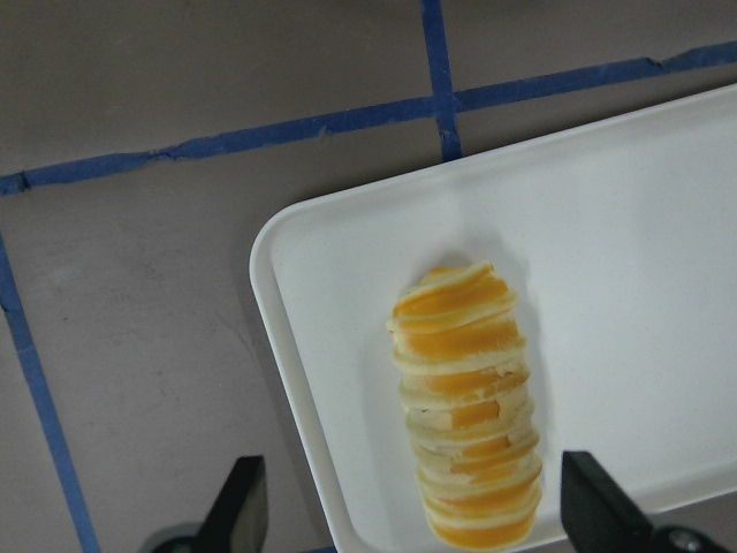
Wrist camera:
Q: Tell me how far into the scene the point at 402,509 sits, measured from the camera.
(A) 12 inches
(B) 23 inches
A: (A)
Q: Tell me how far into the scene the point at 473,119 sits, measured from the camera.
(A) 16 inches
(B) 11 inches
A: (B)
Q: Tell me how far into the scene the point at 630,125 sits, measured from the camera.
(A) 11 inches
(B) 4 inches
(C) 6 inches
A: (A)
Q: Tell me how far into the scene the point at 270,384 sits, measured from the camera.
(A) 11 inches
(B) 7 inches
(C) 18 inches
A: (A)
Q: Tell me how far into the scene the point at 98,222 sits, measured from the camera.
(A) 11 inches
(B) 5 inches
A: (A)
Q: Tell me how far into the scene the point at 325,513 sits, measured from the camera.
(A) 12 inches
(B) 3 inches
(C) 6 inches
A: (A)
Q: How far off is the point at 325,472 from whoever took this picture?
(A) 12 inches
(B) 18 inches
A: (A)
